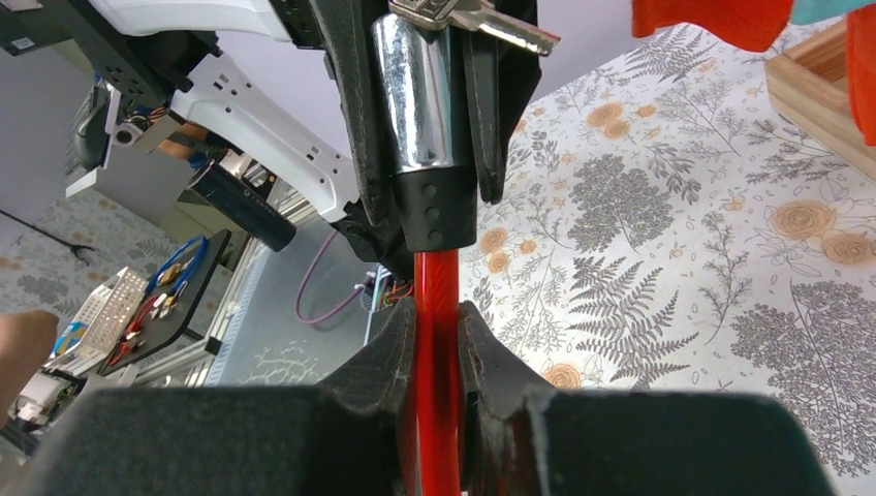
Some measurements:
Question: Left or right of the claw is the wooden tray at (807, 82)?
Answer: Right

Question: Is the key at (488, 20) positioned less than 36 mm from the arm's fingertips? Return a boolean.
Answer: False

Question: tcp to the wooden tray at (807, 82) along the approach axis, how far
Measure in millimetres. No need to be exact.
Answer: About 262 mm

